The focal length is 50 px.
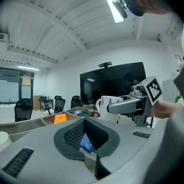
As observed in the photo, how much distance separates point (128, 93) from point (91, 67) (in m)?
1.238

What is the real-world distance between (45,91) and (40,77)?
0.995 m

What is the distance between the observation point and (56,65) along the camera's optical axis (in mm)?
2300

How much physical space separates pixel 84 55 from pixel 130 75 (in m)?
1.613

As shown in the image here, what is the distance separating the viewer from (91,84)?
1064 millimetres

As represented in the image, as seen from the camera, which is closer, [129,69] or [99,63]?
[129,69]

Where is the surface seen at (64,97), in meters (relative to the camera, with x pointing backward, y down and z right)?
(-2.026, 0.234, -1.118)

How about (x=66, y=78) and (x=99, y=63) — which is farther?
(x=66, y=78)

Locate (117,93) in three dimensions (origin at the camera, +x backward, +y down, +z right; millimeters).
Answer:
(-836, 32, 401)

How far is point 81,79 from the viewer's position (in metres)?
1.176

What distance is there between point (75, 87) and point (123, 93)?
1453mm

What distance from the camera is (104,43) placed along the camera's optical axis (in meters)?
1.351

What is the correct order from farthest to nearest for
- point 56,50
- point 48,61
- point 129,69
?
point 48,61
point 56,50
point 129,69

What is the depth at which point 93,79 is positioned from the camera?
1.037 m

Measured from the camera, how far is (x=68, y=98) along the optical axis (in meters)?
1.941

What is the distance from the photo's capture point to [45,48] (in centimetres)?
120.7

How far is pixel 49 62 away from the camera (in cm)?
189.5
